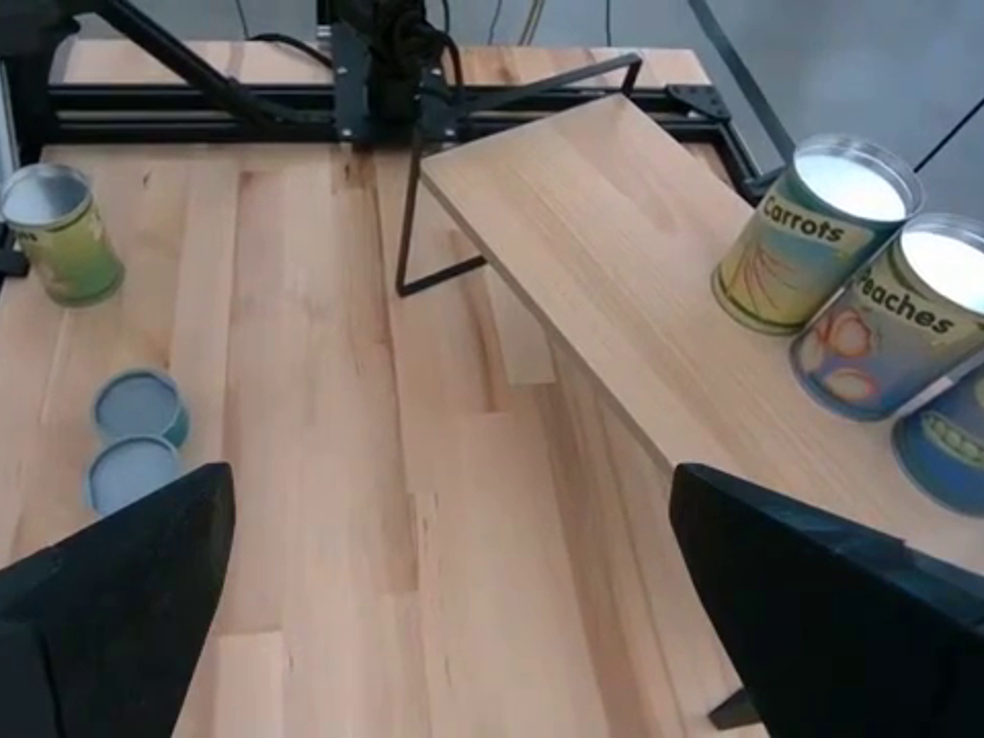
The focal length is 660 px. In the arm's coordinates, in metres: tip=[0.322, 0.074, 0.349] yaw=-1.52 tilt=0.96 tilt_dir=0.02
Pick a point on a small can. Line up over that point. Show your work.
Small can: pixel (950, 285)
Going straight down, the gripper lands at: (384, 736)
Gap right in the image ≈ 0.261 m
Gap up in the image ≈ 0.169 m
Image right, in the arm's axes = (cos(yaw), sin(yaw)) = (cos(-1.52), sin(-1.52)) = (0.051, -0.999)
Image up, in the arm's axes = (-sin(yaw), cos(yaw)) = (0.999, 0.051)
Move = gap right × image right + gap up × image up = 0.261 × (0.051, -0.999) + 0.169 × (0.999, 0.051) = (0.182, -0.252) m
Goal = tip + move = (0.322, 0.074) + (0.182, -0.252) = (0.504, -0.178) m
Length of the move = √(0.182² + (-0.252)²) = 0.311 m
Already lined up (within 0.02 m)? 0.311 ≥ 0.02, so no
